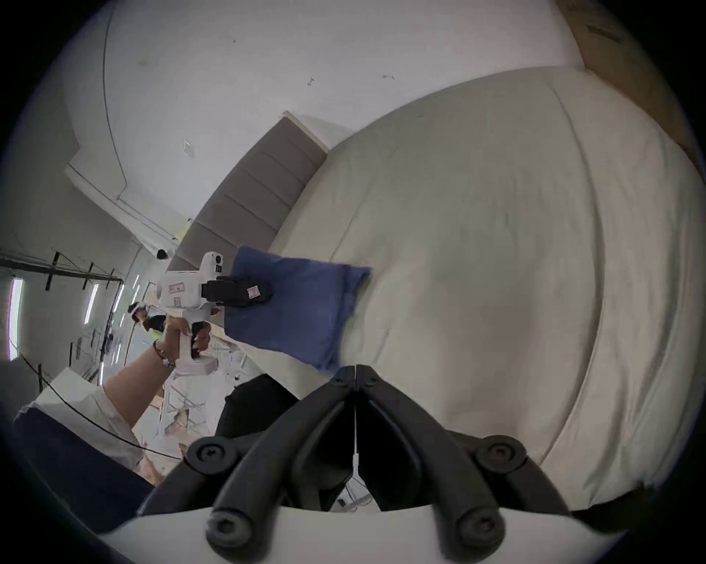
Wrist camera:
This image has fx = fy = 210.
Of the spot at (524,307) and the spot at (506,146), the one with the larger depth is the spot at (506,146).
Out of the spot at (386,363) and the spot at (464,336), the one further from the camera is the spot at (386,363).
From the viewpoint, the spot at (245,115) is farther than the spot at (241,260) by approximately 59.5 centimetres.
